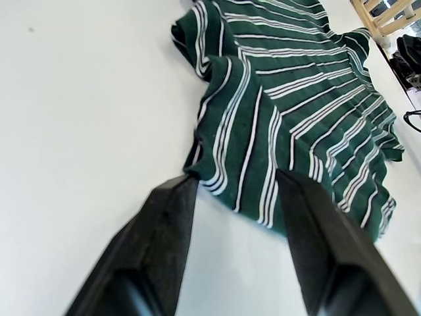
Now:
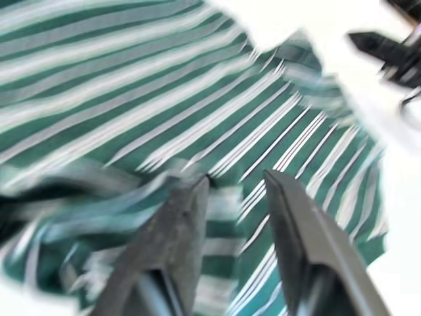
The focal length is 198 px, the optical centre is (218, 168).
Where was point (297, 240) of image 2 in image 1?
on the gripper
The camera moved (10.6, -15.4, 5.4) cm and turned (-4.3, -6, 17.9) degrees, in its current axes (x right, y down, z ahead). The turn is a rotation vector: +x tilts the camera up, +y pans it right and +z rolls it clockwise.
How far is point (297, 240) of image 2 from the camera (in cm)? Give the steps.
In image 1: it moves with the camera, so can't triangulate
Depth by eye ≈ 5.7 cm
